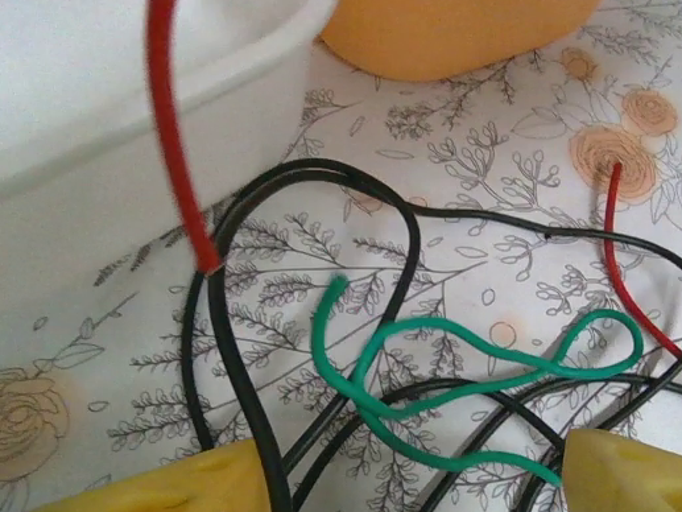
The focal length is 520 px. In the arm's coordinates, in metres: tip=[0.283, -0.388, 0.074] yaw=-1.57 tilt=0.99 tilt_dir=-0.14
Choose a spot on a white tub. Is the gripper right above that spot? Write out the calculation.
White tub: pixel (79, 197)
Where the gripper would land: (382, 494)
Gap right in the picture: about -0.075 m
Gap up in the picture: about 0.053 m
Picture right, in the arm's axes = (cos(yaw), sin(yaw)) = (cos(-1.57), sin(-1.57)) = (0.001, -1.000)
Picture up, in the arm's axes = (-sin(yaw), cos(yaw)) = (1.000, 0.001)
Move = gap right * picture right + gap up * picture up = -0.075 * (0.001, -1.000) + 0.053 * (1.000, 0.001) = (0.053, 0.075) m
Goal = tip + move = (0.283, -0.388) + (0.053, 0.075) = (0.336, -0.313) m
Distance to move = sqrt(0.053^2 + 0.075^2) = 0.092 m
Lined up (within 0.02 m)? 0.092 >= 0.02, so no
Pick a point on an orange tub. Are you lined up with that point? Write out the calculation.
Orange tub: pixel (418, 16)
Where the gripper would land: (382, 494)
Gap right in the picture: about 0.003 m
Gap up in the picture: about 0.140 m
Picture right, in the arm's axes = (cos(yaw), sin(yaw)) = (cos(-1.57), sin(-1.57)) = (0.001, -1.000)
Picture up, in the arm's axes = (-sin(yaw), cos(yaw)) = (1.000, 0.001)
Move = gap right * picture right + gap up * picture up = 0.003 * (0.001, -1.000) + 0.140 * (1.000, 0.001) = (0.140, -0.003) m
Goal = tip + move = (0.283, -0.388) + (0.140, -0.003) = (0.423, -0.391) m
Distance to move = sqrt(0.140^2 + (-0.003)^2) = 0.140 m
Lined up (within 0.02 m)? 0.140 >= 0.02, so no
